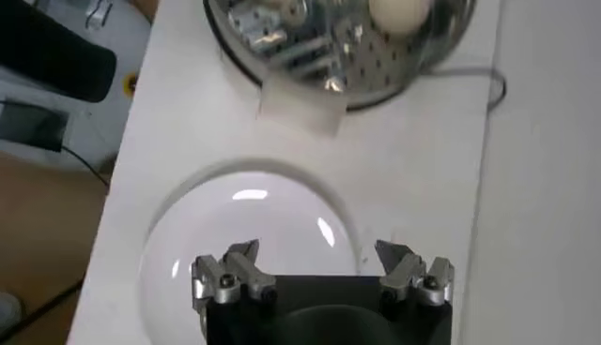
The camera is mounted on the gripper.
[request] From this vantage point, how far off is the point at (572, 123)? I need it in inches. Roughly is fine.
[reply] 16in.
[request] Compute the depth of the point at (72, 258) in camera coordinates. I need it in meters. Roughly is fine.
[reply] 1.09m.
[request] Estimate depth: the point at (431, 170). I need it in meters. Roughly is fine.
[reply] 0.53m.
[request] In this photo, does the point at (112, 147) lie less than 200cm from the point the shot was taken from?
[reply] Yes.
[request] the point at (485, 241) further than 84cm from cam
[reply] No.
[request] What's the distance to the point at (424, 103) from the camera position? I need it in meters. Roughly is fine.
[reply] 0.54m.
